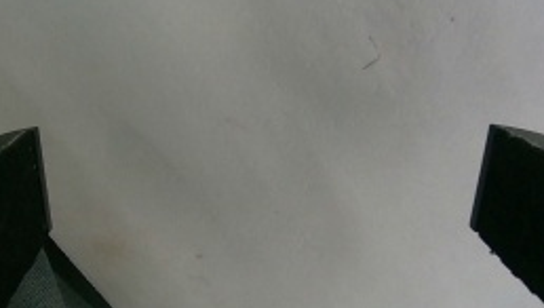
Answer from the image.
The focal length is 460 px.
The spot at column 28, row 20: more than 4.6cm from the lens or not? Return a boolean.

true

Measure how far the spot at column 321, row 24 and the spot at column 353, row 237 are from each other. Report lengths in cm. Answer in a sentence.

The Euclidean distance from the spot at column 321, row 24 to the spot at column 353, row 237 measures 5.8cm.

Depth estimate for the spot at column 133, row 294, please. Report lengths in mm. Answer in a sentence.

From the viewpoint of this photo, the spot at column 133, row 294 is 124mm away.

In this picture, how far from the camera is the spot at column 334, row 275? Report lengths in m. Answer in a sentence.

Seen from the camera, the spot at column 334, row 275 lies at a depth of 0.134m.

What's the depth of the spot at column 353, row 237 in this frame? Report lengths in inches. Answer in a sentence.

Looking through the camera, the spot at column 353, row 237 is about 5.1in away.

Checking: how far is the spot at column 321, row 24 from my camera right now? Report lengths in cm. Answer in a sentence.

Measured from the camera, the spot at column 321, row 24 is 10.9cm away.

